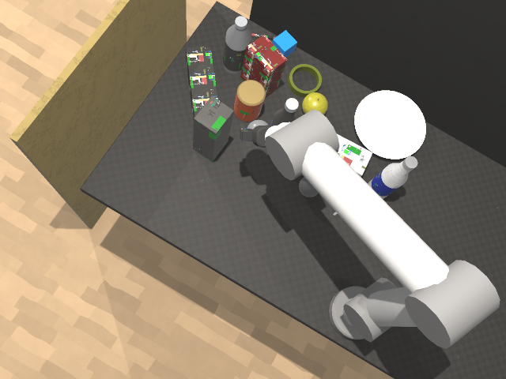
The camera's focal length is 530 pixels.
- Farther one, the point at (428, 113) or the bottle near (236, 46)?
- the point at (428, 113)
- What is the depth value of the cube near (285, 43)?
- about 147 cm
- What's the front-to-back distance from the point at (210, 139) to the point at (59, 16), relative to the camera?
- about 104 cm
